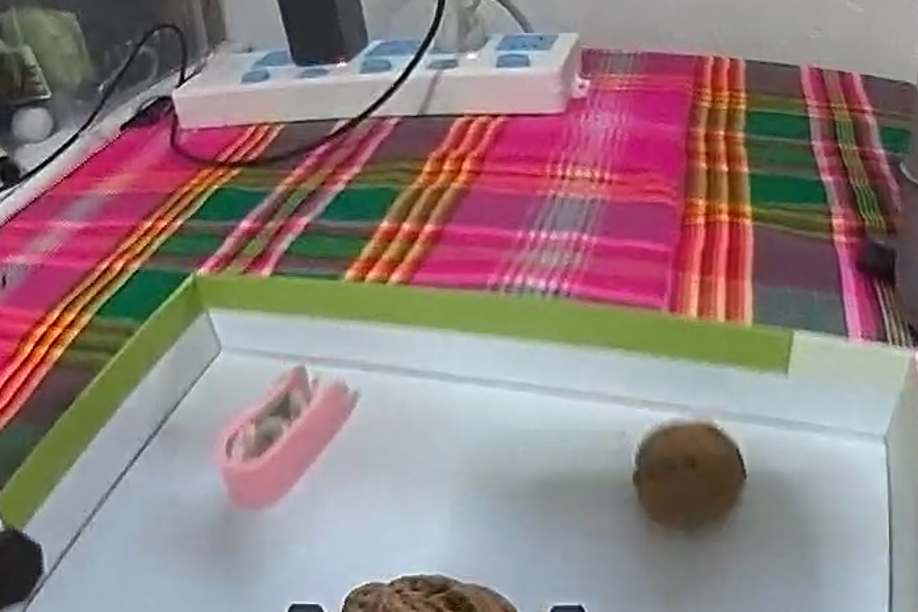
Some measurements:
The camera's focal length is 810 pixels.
The way the pink clip must go, vertically in the frame, to land at the white power strip is up.
For the pink clip to get to the white power strip, it must be dragged across the image to the right.
Against the white power strip, in depth from the camera, the pink clip is closer.
